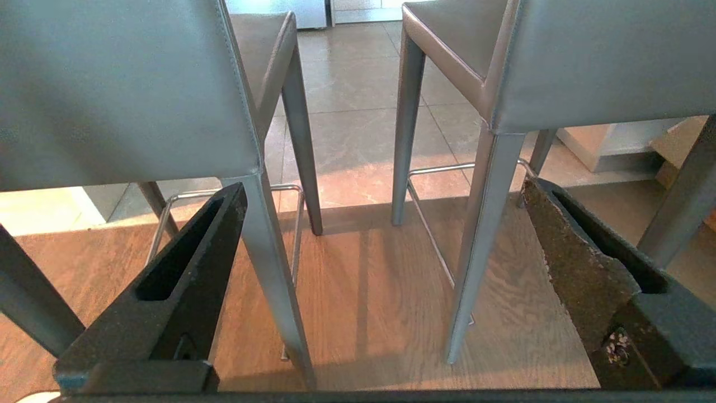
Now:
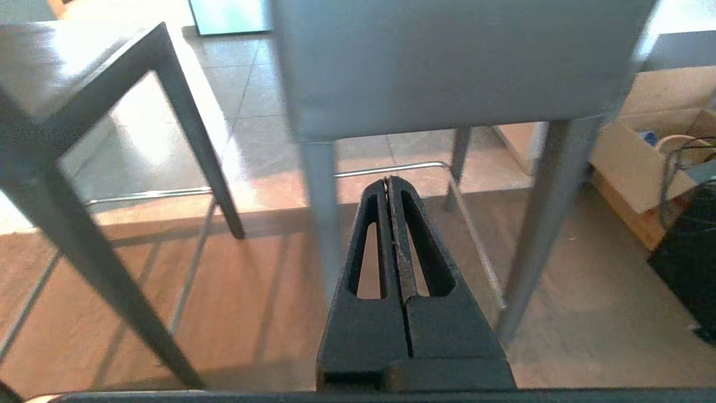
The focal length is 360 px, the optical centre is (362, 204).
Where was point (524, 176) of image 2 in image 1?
[587, 173]
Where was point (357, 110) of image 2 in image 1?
[564, 102]
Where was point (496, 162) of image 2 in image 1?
[558, 160]
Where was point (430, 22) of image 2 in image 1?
[667, 14]
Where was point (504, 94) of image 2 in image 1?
[700, 87]
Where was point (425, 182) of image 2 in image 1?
hidden
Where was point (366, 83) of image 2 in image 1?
[583, 75]
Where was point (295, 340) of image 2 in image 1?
[395, 334]
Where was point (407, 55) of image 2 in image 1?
[631, 48]
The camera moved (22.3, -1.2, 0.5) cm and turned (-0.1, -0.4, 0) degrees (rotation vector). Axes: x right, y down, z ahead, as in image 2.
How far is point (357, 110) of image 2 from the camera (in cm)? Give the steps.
In image 1: (564, 102)
Lens distortion: small
With the camera's turn undone = (564, 102) rotated by (0.1, 0.4, 0) degrees = (567, 101)
Parallax in x = 567 - 357 = 210 px
Pixels from centre = 567 - 362 = 205 px
Depth = (focal length · move right - pixels from centre · move ahead) / parallax = (360 · 22.3 - 205 · 0.5) / 210 = (8028 - 102.5) / 210 = 7925.5 / 210 = 37.7 cm
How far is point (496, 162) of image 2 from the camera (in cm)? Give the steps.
In image 1: (558, 160)
Lens distortion: small
With the camera's turn undone = (558, 160) rotated by (0.1, 0.4, 0) degrees = (561, 159)
Parallax in x = 561 - 496 = 65 px
Pixels from centre = 561 - 362 = 199 px
Depth = (focal length · move right - pixels from centre · move ahead) / parallax = (360 · 22.3 - 199 · 0.5) / 65 = (8028 - 99.5) / 65 = 7928.5 / 65 = 122.0 cm
